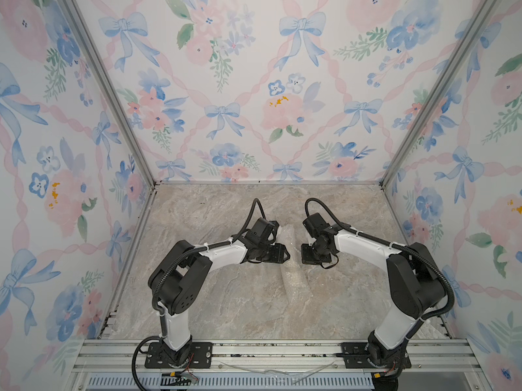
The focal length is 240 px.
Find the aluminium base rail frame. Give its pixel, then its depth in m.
(95, 357), 0.765 m
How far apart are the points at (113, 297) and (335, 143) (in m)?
1.11
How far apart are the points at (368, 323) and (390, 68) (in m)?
0.88
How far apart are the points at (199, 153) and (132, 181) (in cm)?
32.1
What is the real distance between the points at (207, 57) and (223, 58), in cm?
5.4
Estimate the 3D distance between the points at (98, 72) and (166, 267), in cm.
74.0
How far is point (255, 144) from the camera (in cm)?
109.8
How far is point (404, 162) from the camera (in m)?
1.11
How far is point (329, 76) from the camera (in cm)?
87.6
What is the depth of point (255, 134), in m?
1.06
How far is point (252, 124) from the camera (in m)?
1.02
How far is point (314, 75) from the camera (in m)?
0.87
